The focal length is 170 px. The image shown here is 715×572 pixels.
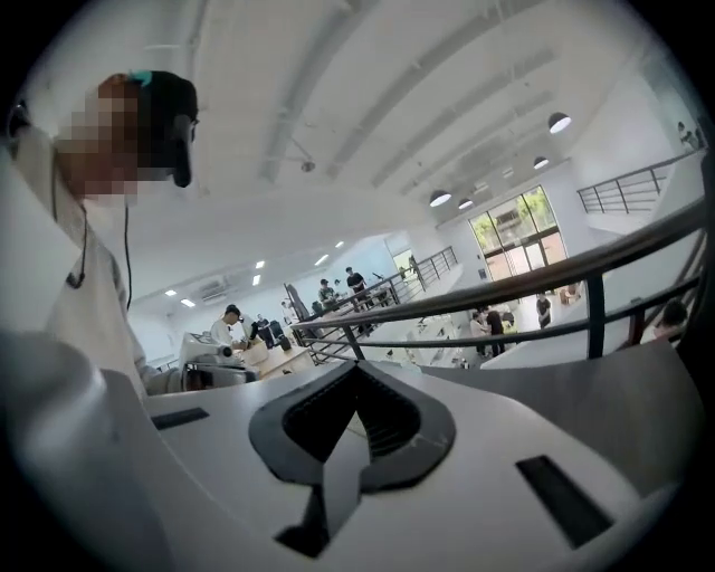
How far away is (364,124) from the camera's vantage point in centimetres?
235.7

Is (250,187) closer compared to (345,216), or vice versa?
(250,187)

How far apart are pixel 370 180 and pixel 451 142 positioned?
227.2 cm

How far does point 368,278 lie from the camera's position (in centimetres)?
543.7

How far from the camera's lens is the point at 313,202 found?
3204 mm

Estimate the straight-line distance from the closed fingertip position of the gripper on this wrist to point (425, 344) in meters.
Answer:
0.827

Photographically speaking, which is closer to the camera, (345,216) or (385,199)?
(345,216)

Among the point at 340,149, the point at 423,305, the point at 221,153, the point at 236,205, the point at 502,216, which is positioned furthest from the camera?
the point at 502,216

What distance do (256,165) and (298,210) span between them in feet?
3.570

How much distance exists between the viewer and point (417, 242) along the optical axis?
16.958ft

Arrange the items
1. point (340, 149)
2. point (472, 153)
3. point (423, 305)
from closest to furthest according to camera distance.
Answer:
point (423, 305) < point (340, 149) < point (472, 153)

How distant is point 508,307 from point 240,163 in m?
7.792

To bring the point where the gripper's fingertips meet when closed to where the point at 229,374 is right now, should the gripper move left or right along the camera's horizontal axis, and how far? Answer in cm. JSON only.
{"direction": "left", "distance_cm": 15.5}

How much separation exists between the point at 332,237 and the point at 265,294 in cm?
415.7

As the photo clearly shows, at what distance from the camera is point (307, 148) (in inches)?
94.38

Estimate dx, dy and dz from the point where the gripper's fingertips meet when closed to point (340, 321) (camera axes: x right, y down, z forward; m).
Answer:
(-0.129, 0.251, 1.193)

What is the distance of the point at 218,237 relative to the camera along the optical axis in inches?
81.68

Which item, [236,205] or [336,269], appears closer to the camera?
[236,205]

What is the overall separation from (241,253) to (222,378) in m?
2.697

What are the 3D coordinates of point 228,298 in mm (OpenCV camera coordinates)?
(-4645, 597, 5233)

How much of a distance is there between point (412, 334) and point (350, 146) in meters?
4.210

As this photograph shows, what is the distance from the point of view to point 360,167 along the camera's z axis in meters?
3.449

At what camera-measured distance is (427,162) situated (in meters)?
3.721

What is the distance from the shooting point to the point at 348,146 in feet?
9.095

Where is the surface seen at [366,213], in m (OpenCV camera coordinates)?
(0.231, -1.699, 4.037)

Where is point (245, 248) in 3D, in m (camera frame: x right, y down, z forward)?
(-1.736, -0.521, 2.318)

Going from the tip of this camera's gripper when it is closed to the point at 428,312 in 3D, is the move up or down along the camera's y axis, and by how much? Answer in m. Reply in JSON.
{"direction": "down", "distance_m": 0.081}
